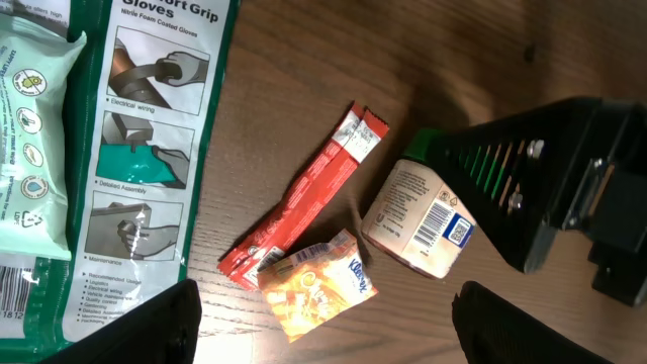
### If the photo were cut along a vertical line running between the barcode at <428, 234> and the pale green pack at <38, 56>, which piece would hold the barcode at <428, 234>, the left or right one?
Right.

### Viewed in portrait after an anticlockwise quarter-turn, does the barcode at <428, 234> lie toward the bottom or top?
Top.

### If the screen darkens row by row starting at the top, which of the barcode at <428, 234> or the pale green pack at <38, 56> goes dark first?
The pale green pack.

